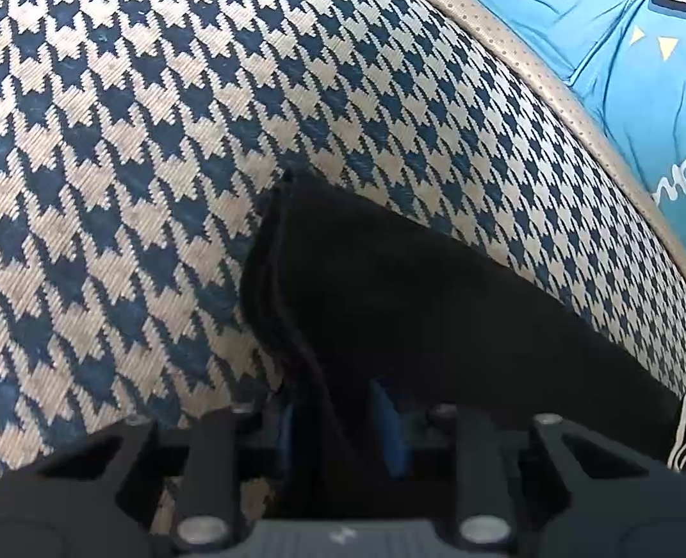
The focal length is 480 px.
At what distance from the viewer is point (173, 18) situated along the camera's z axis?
0.526 feet

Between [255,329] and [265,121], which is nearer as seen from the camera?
[255,329]

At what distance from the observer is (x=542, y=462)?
0.079m

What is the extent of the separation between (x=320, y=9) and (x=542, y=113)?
6.94 inches

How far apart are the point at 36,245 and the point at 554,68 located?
0.352m

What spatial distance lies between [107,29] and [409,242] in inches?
5.64

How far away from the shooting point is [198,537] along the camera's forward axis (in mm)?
57

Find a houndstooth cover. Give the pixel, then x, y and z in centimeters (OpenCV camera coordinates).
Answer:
[77, 104], at (-8.6, -5.7, 13.1)

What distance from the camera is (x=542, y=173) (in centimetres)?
27.0

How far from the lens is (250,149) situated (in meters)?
0.163

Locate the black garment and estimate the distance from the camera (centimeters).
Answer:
[461, 310], 19.0 centimeters

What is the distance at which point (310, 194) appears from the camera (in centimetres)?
17.1

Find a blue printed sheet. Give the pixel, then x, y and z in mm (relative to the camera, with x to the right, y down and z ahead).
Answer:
(672,92), at (279, -158, 313)

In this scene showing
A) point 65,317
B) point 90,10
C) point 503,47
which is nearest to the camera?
point 65,317

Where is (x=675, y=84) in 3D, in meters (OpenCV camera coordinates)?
(0.280, -0.164, 0.307)

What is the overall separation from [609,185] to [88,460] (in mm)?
377

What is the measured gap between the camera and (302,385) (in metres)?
0.146

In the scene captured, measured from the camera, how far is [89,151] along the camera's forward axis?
0.131 metres

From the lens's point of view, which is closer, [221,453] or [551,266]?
[221,453]

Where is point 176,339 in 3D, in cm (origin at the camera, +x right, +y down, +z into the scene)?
(-4.8, 1.7, 13.1)
